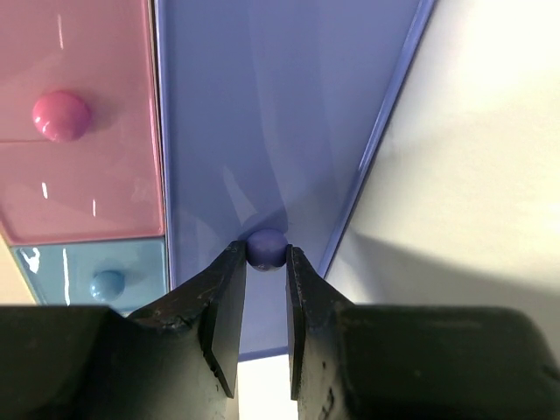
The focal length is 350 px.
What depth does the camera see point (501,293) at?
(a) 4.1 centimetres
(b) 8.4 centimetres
b
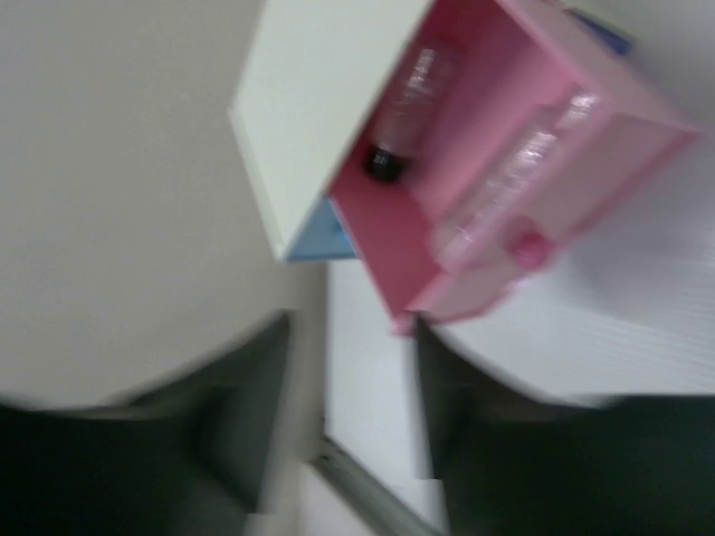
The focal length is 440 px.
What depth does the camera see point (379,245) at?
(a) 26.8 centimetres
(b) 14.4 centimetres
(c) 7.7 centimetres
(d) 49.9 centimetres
a
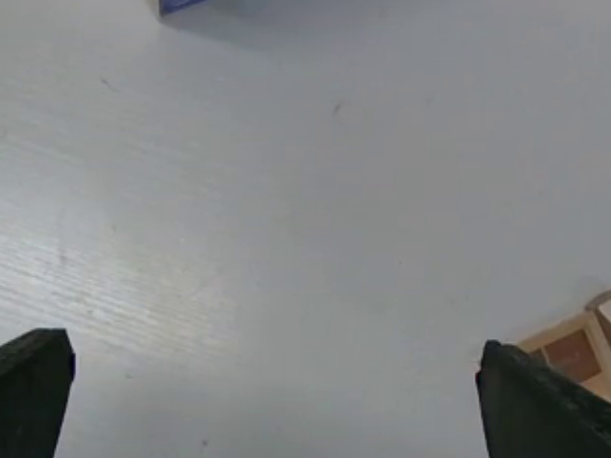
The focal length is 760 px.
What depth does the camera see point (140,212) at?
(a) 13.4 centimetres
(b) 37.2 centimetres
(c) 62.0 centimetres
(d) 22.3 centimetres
b
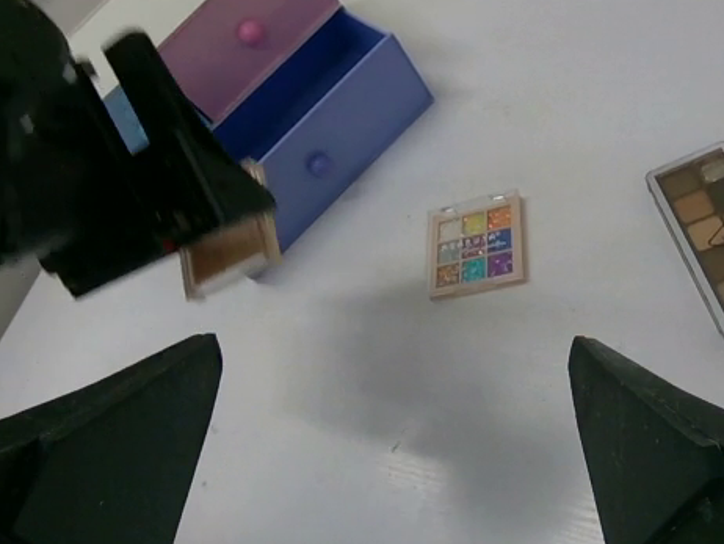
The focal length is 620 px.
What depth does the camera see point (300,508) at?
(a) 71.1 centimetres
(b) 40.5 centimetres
b
